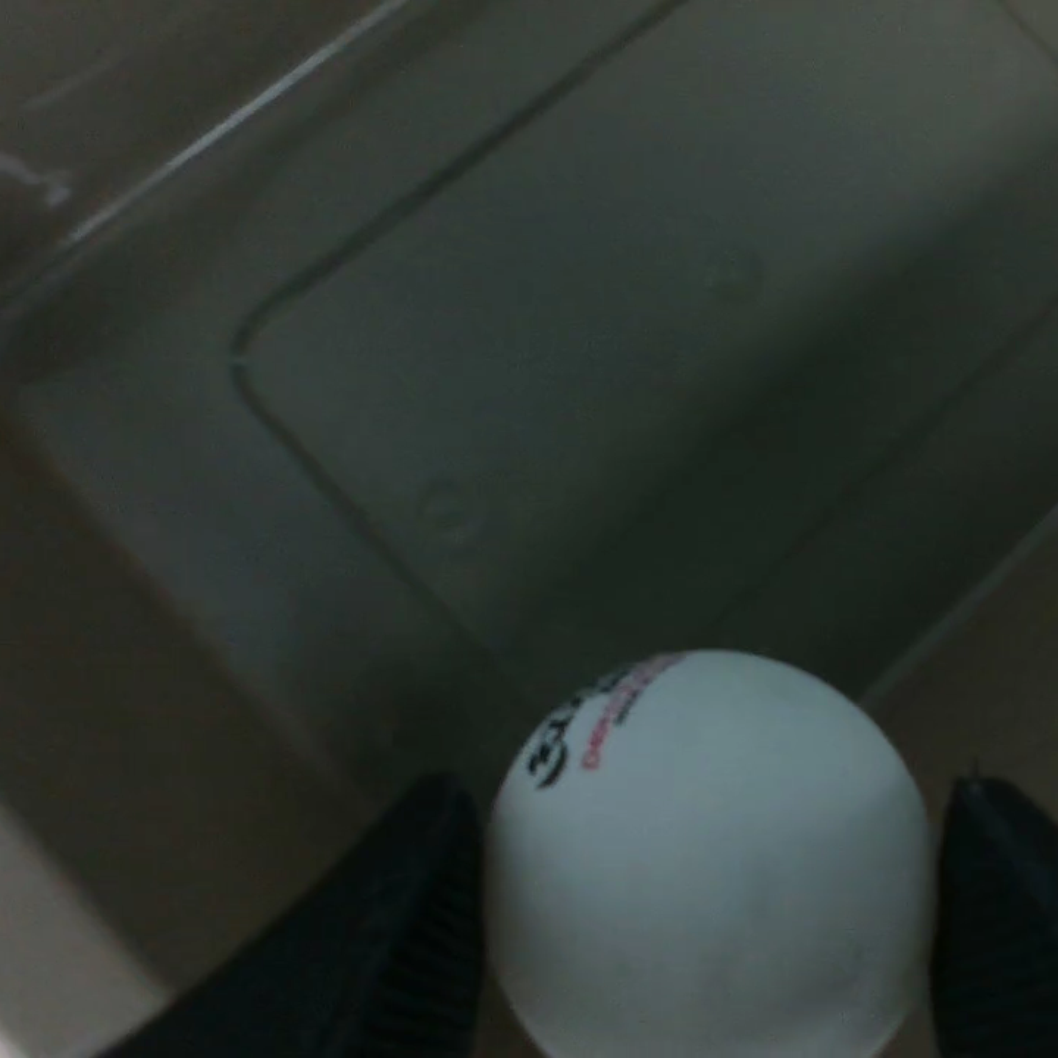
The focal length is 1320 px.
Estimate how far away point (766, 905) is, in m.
0.102
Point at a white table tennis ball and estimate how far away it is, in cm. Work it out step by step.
Pixel: (710, 891)
Endpoints: (488, 854), (930, 854)
Span in the image = 930 - 488 = 442 px
True span ≈ 3.7 cm
Distance = focal length × true span / span in the image = 1320 × 3.7 / 442 = 11.0 cm
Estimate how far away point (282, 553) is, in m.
0.242
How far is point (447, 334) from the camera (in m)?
0.257
